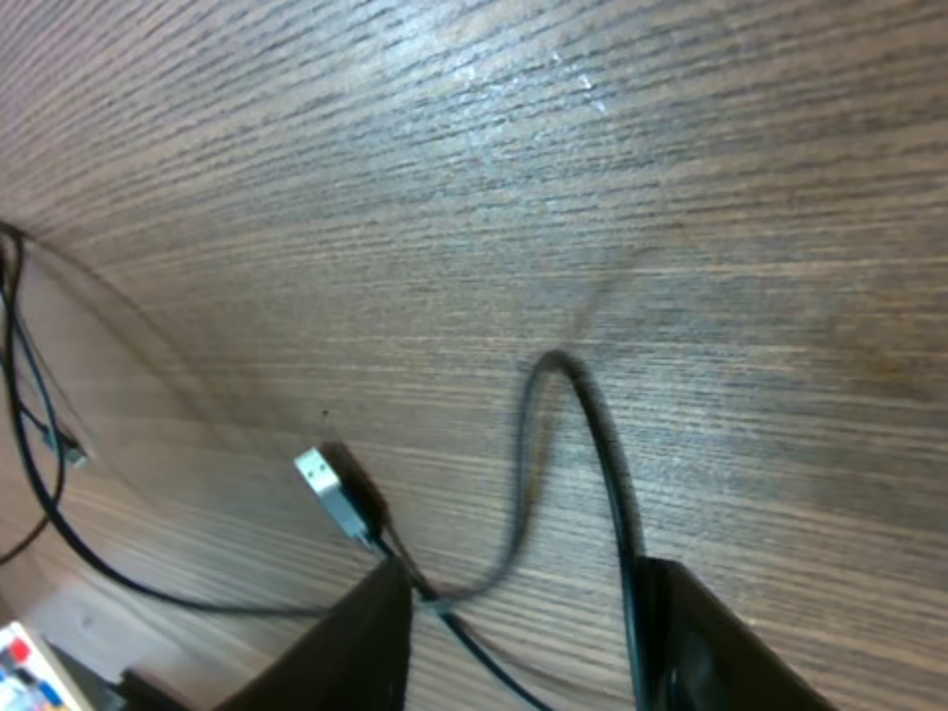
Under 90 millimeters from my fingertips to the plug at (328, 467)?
Nope.
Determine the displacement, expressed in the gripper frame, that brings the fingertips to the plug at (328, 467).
Left by 65 millimeters, down by 45 millimeters, forward by 96 millimeters.
